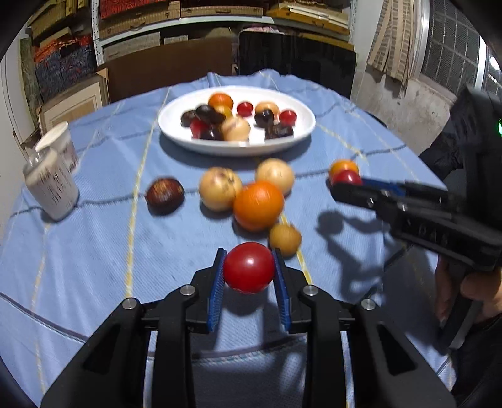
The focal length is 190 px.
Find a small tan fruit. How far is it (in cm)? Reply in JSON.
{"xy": [285, 239], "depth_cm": 15.4}
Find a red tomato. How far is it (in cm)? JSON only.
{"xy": [248, 267], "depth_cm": 10.0}
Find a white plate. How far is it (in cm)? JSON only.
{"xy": [300, 136], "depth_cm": 23.0}
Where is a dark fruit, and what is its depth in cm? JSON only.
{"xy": [165, 196], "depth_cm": 17.8}
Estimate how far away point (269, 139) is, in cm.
25.5
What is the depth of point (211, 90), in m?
0.351
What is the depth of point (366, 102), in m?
1.262
